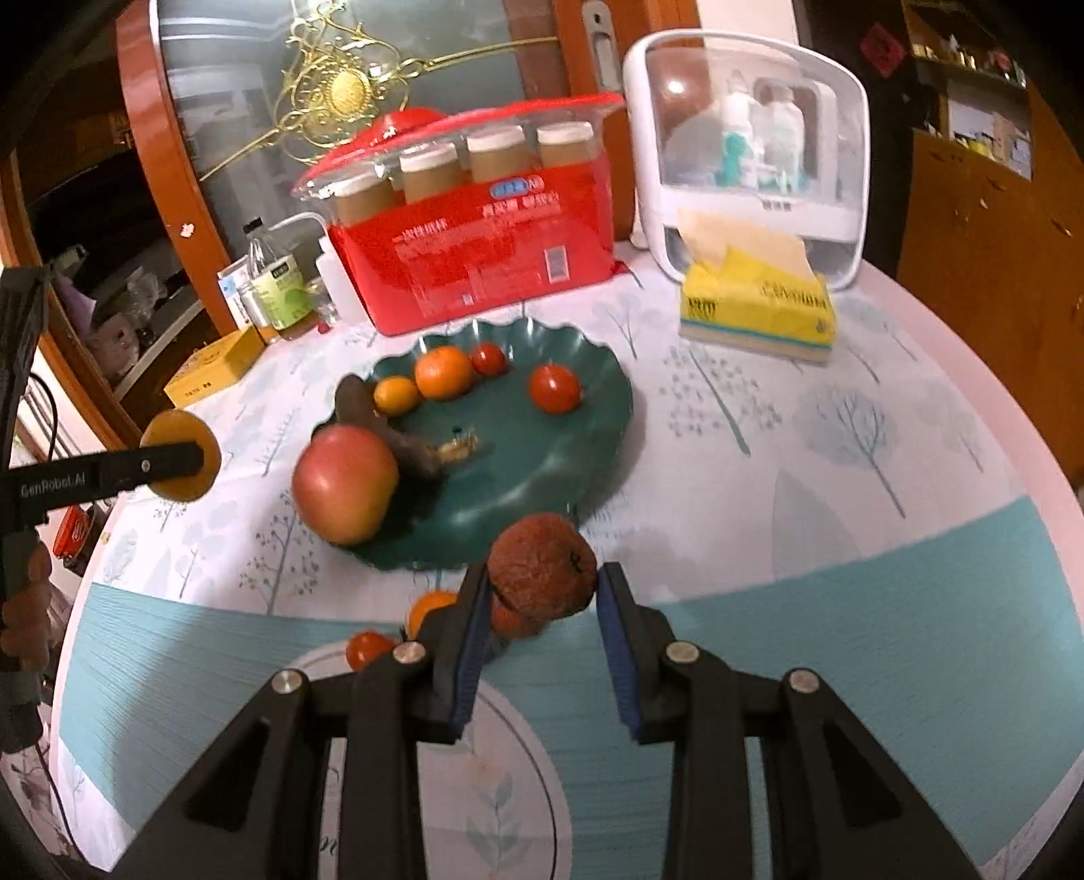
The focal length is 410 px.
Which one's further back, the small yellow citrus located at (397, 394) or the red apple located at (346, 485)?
The small yellow citrus
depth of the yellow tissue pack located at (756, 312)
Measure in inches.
11.2 inches
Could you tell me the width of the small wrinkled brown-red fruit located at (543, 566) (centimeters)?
2.9 centimeters
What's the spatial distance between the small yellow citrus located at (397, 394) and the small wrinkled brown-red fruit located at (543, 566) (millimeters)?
246 millimeters
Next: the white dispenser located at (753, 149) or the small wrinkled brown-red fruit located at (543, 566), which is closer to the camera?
The small wrinkled brown-red fruit
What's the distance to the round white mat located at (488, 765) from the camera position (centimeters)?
15.2 centimeters
